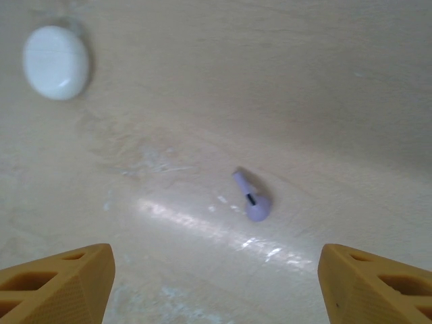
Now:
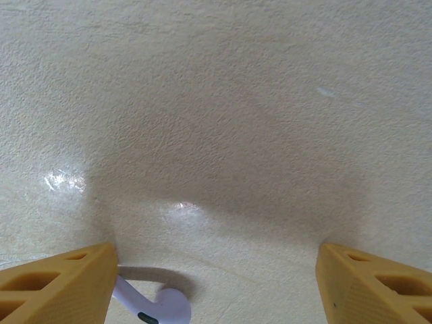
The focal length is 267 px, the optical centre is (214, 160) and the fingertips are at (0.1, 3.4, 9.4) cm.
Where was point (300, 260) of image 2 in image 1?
[344, 183]
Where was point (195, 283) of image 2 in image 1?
[275, 193]
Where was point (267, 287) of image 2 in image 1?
[322, 202]
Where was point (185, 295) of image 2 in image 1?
[268, 202]
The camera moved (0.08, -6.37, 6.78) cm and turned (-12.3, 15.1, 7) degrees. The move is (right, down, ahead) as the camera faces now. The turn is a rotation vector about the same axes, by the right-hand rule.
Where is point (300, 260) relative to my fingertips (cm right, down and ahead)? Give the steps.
In image 1: (344, 183)
Lens distortion: small
Corrected for the turn = (344, 183) rotated by (12.3, -15.1, -7) degrees = (264, 115)
Disparity in y = 115 - 260 = -145 px
Pixels from centre = 115 - 160 = -45 px
Depth = (focal length * move down - pixels from centre * move ahead) / disparity = (267 * (-6.37) - (-45) * 6.78) / (-145) = (-1700.79 - (-305.1)) / (-145) = -1395.69 / (-145) = 9.6 cm
Right of the camera = (x - centre x) * depth / focal length = (300 - 214) * 9.6 / 267 = 3.1 cm
Down from the camera = (y - centre y) * depth / focal length = (260 - 160) * 9.6 / 267 = 3.6 cm
Offset = (right, down, depth) - fingertips = (3.1, 3.6, 9.6) - (0.1, 3.4, 9.4) = (3.0, 0.2, 0.2) cm
If I closed now, would that point be between the fingertips? maybe
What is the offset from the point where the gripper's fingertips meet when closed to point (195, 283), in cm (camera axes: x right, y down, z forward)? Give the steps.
In image 1: (275, 193)
Lens distortion: small
Corrected for the turn = (275, 193) rotated by (12.3, -15.1, -7) degrees = (203, 132)
Disparity in y = 132 - 283 = -151 px
Pixels from centre = 132 - 160 = -28 px
Depth = (focal length * move down - pixels from centre * move ahead) / disparity = (267 * (-6.37) - (-28) * 6.78) / (-151) = (-1700.79 - (-189.84)) / (-151) = -1510.95 / (-151) = 10.0 cm
Right of the camera = (x - centre x) * depth / focal length = (195 - 214) * 10.0 / 267 = -0.7 cm
Down from the camera = (y - centre y) * depth / focal length = (283 - 160) * 10.0 / 267 = 4.6 cm
Offset = (right, down, depth) - fingertips = (-0.7, 4.6, 10.0) - (0.1, 3.4, 9.4) = (-0.8, 1.2, 0.6) cm
If I closed now, would that point be between the fingertips? maybe
